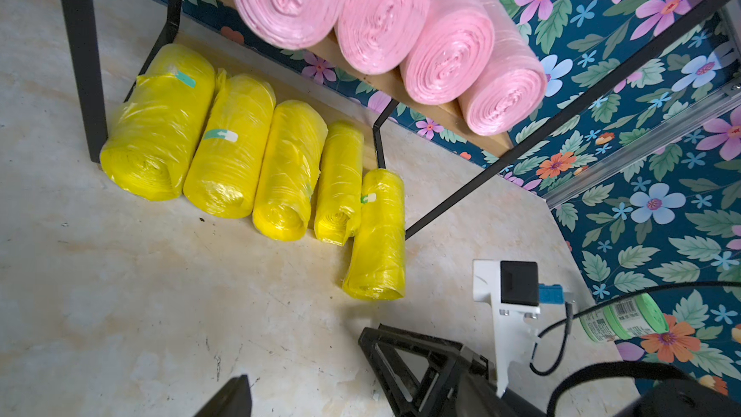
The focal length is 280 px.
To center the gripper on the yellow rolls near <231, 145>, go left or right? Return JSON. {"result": "left"}
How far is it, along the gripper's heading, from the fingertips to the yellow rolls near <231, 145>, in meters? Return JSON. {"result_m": 0.178}
